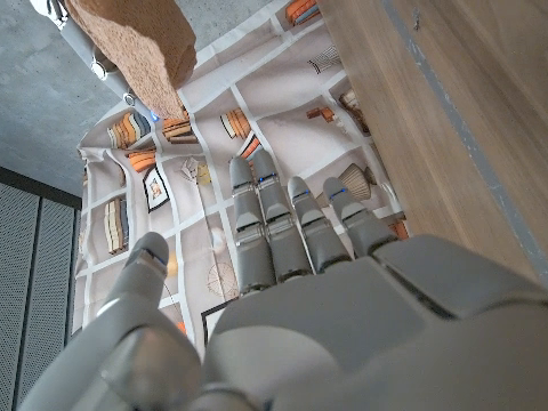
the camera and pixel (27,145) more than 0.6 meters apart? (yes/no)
Yes
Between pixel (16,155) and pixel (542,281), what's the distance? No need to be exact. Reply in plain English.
Pixel (16,155) and pixel (542,281) sit about 1.69 meters from each other.
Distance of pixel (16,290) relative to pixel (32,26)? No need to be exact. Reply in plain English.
distance from pixel (32,26) to pixel (16,290) is roughly 0.99 meters
